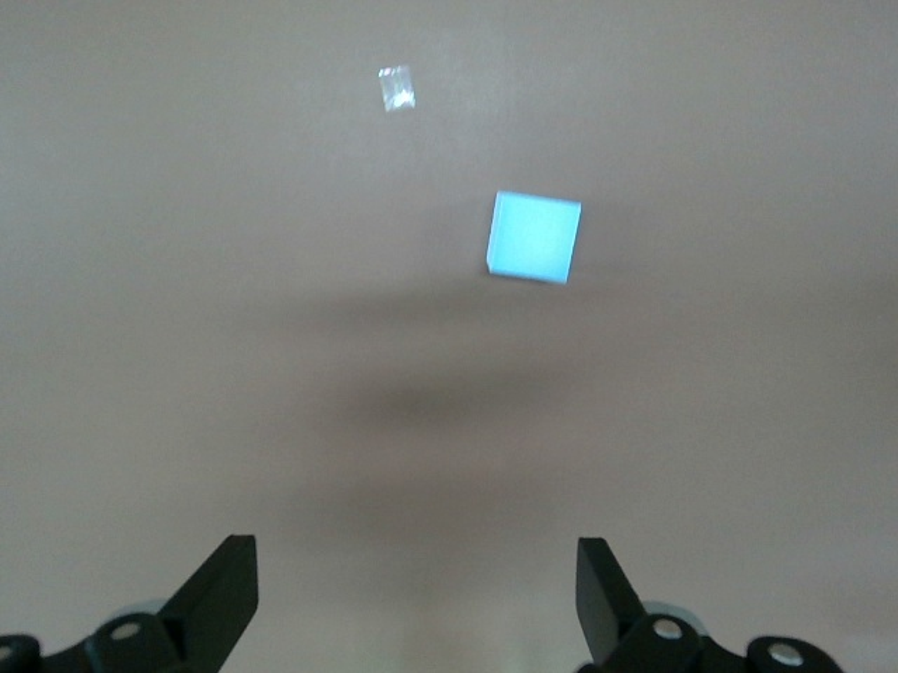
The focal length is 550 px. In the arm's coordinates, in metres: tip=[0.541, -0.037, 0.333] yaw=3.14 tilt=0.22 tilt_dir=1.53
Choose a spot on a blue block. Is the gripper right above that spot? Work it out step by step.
Blue block: at (532, 236)
Where the gripper would land: (444, 299)
Offset right in the picture ≈ 0.074 m
Offset up in the picture ≈ 0.057 m
Picture right, in the arm's axes = (cos(yaw), sin(yaw)) = (cos(3.14), sin(3.14)) = (-1.000, 0.002)
Picture up, in the arm's axes = (-sin(yaw), cos(yaw)) = (-0.002, -1.000)
Move = offset right × picture right + offset up × picture up = 0.074 × (-1.000, 0.002) + 0.057 × (-0.002, -1.000) = (-0.074, -0.057) m
New position = tip + move = (0.541, -0.037) + (-0.074, -0.057) = (0.467, -0.094) m
Length of the move = √((-0.074)² + (-0.057)²) = 0.093 m
Lined up (within 0.02 m)? 0.093 ≥ 0.02, so no
